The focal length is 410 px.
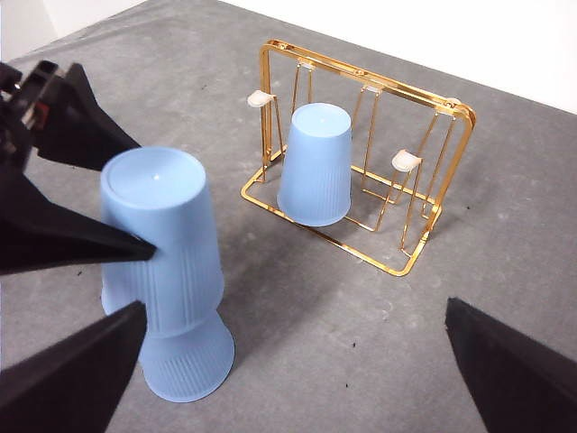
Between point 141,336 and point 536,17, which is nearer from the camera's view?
point 141,336

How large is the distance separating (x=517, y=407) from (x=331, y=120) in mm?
324

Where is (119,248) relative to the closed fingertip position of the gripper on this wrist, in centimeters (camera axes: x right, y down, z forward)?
(-9.3, -1.2, 8.9)

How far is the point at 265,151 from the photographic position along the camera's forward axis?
532 millimetres

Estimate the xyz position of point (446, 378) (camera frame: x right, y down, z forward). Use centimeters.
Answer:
(13.8, 14.9, 37.3)

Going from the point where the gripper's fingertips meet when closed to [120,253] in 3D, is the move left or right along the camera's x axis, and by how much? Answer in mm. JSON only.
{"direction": "left", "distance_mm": 93}

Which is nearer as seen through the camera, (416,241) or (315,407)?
(315,407)

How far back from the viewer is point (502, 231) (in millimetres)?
485

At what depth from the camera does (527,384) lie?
85 mm

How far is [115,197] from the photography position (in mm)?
217

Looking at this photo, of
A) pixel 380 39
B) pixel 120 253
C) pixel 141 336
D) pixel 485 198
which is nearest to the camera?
pixel 141 336

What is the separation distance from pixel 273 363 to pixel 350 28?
2.139ft

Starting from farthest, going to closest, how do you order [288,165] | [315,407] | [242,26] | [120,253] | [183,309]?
[242,26]
[288,165]
[315,407]
[183,309]
[120,253]

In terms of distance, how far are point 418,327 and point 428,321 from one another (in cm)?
1.3

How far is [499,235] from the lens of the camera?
18.93 inches

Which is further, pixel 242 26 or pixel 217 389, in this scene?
pixel 242 26

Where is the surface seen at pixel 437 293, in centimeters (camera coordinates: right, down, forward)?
(15.0, 8.3, 43.0)

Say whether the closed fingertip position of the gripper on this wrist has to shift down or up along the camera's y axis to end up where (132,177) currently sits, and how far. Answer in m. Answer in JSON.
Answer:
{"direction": "up", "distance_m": 0.051}

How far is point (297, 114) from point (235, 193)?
0.556 feet

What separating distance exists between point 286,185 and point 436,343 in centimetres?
21.6

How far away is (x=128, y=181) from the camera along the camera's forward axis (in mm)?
225

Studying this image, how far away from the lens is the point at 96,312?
1.357 feet

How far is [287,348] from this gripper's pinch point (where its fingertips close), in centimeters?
28.5

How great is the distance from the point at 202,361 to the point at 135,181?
0.557 ft

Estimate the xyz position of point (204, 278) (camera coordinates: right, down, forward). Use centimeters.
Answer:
(-6.0, 4.2, 26.8)

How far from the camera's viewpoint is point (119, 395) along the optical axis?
108mm

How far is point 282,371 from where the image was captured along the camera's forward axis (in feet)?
1.234
